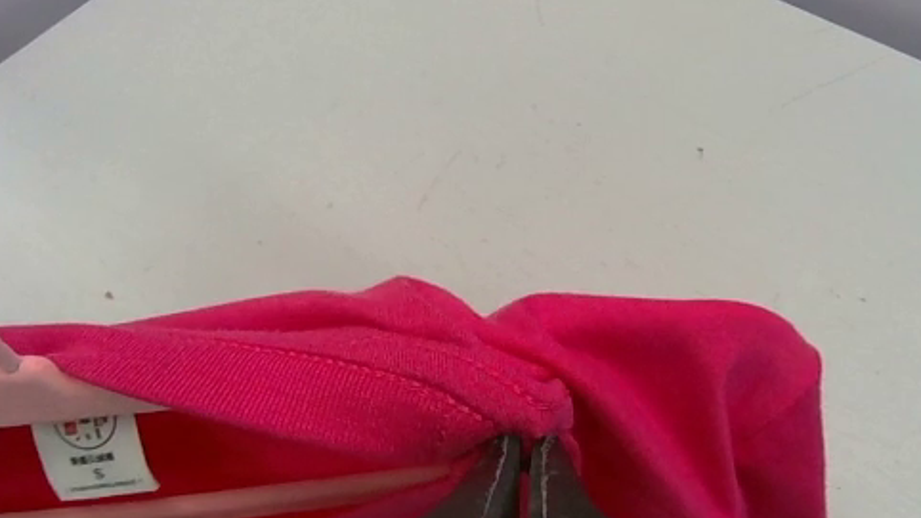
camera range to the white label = 0.166 meters
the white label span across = 0.024 meters
